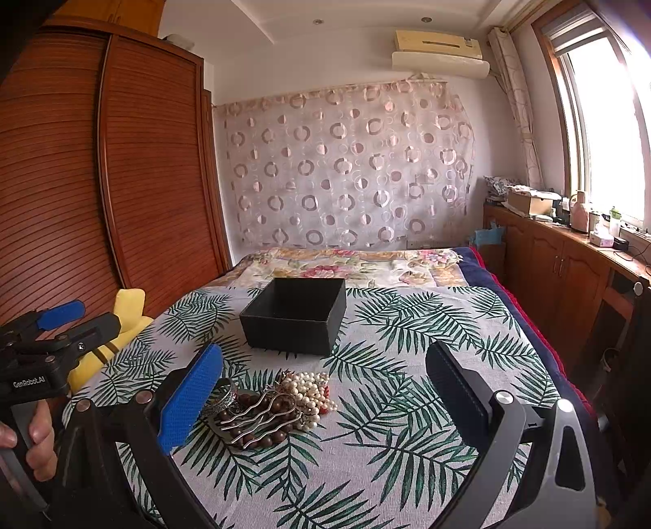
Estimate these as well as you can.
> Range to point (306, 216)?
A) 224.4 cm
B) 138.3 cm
A
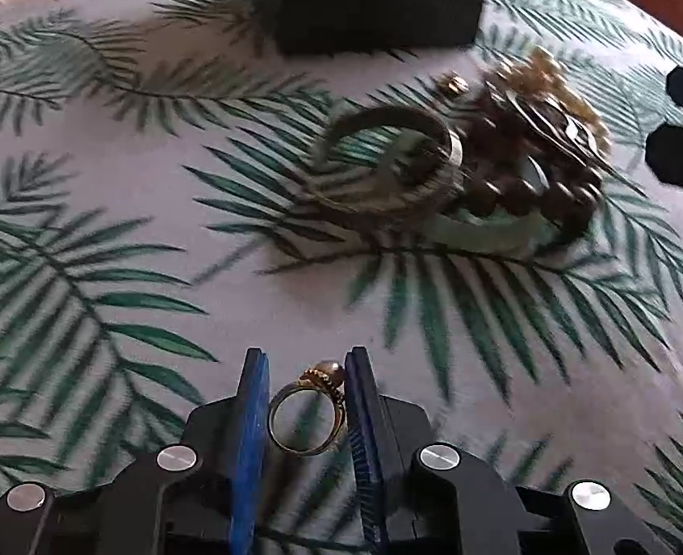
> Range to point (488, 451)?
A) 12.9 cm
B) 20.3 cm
A
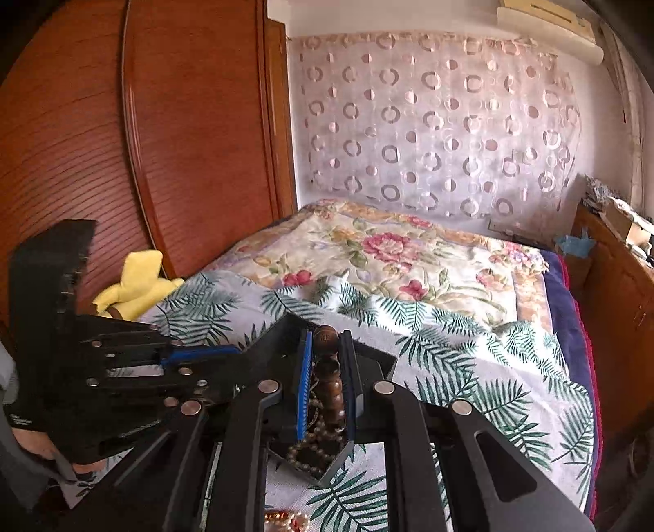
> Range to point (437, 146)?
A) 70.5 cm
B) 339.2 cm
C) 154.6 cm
C
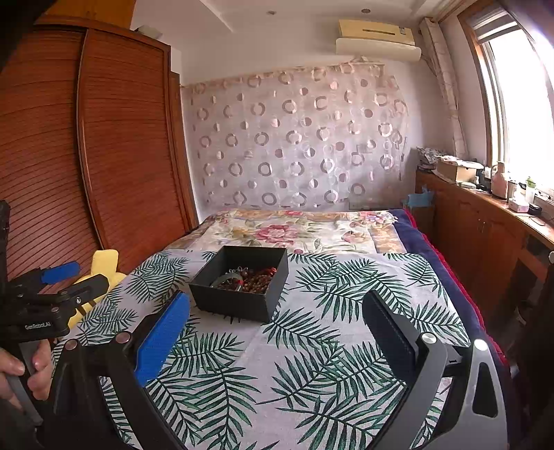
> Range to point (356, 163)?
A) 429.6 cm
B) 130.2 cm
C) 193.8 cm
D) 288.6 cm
C
